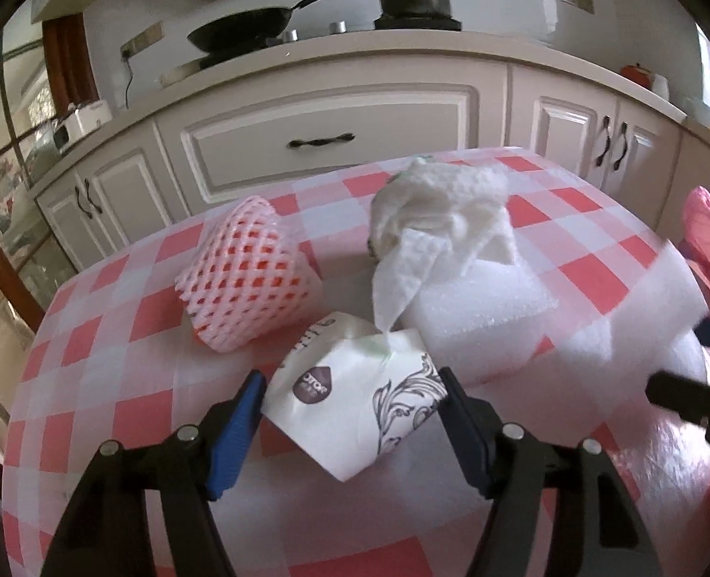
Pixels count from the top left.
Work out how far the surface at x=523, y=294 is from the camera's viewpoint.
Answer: Around 113 millimeters.
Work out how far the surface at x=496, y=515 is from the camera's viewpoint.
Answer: Around 44 millimeters.
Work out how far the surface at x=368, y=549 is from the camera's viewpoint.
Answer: Around 86 millimeters.
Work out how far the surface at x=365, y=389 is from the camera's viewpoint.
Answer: Around 94 millimeters.
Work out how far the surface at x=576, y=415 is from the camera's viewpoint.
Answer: Around 111 millimeters.
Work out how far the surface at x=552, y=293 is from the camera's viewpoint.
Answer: Around 173 millimeters.
